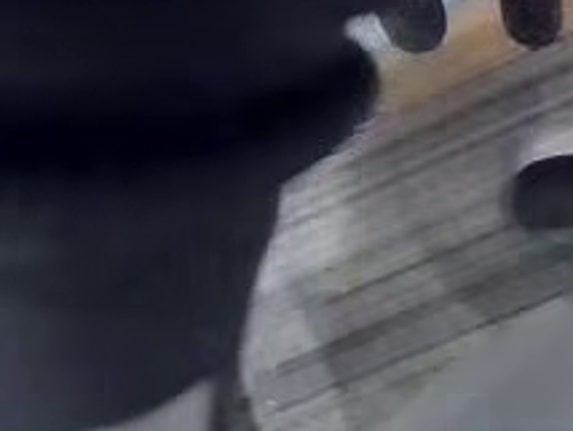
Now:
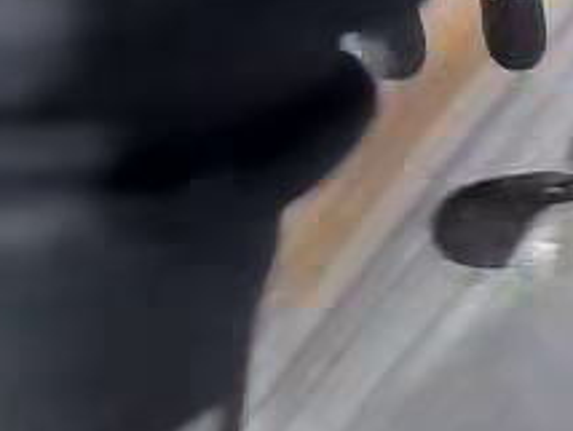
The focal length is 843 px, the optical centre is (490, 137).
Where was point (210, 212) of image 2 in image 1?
on the gripper
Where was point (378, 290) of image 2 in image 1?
[398, 168]
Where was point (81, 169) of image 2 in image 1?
on the gripper
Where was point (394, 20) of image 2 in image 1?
on the gripper
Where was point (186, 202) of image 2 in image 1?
on the gripper
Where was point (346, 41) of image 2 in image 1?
on the gripper
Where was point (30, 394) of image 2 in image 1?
on the gripper
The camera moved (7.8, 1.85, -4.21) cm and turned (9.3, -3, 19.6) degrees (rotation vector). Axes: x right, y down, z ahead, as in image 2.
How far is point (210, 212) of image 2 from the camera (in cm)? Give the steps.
Match in image 1: it moves with the camera, so can't triangulate
Estimated depth ≈ 6.9 cm
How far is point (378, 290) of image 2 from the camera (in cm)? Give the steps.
Match in image 1: (398, 168)
Lens distortion: small
With the camera's turn undone = (398, 168) rotated by (-9.3, 3, -19.6) degrees = (480, 326)
Disparity in x = 480 - 378 = 102 px
Pixels from centre = 480 - 490 = -10 px
Depth = (focal length · move right - pixels from centre · move ahead) / disparity = (843 · 7.8 - (-10) · (-4.21)) / 102 = (6575.4 - 42.1) / 102 = 6533.3 / 102 = 64.1 cm
